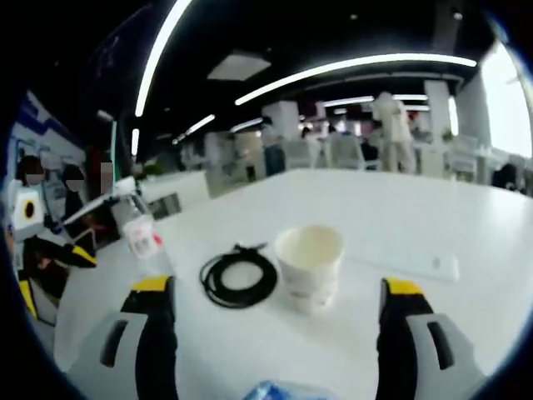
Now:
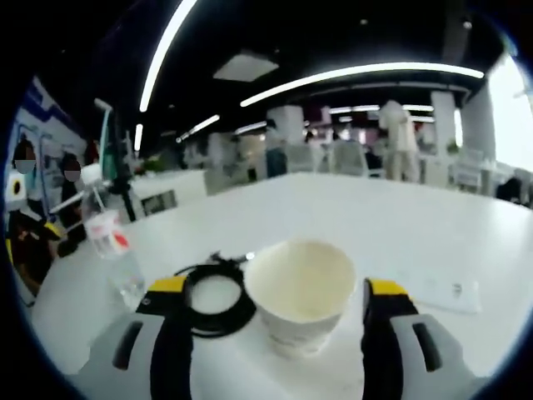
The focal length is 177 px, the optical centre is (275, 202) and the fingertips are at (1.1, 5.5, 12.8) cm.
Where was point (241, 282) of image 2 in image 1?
[263, 262]
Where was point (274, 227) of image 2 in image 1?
[281, 221]
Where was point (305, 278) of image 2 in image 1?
[312, 253]
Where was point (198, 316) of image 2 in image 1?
[229, 292]
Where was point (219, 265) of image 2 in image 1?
[240, 254]
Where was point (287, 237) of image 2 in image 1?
[295, 226]
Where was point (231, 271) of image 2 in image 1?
[252, 256]
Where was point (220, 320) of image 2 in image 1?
[248, 294]
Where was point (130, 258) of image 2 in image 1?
[163, 256]
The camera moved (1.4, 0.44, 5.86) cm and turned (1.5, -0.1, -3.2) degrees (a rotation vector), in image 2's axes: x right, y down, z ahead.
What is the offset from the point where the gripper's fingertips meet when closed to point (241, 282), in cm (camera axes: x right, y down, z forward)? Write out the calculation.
Match in image 1: (263, 262)
Lens distortion: too large to triangulate
Depth ≈ 18.7 cm
Right of the camera ≈ -3.9 cm
Down from the camera ≈ 9.2 cm
Offset = (right, down, depth) - fingertips = (-3.9, 9.2, 18.7) - (1.1, 5.5, 12.8) = (-5.0, 3.7, 5.9) cm
Would the fingertips close on that exact spot? no
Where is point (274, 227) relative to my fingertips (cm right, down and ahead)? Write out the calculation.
Match in image 1: (281, 221)
Lens distortion: small
With the camera's turn undone = (281, 221) rotated by (-1.5, 0.1, 3.2) degrees = (280, 226)
Parallax in x = 280 - 274 = 6 px, too small to triangulate
Depth ≈ 33.8 cm
Right of the camera = (x - centre x) · depth / focal length = (274 - 275) · 33.8 / 177 = -0.2 cm
Down from the camera = (y - centre y) · depth / focal length = (227 - 202) · 33.8 / 177 = 4.8 cm
Offset = (right, down, depth) - fingertips = (-0.2, 4.8, 33.8) - (1.1, 5.5, 12.8) = (-1.3, -0.7, 21.0) cm
Would the fingertips close on that exact spot? no
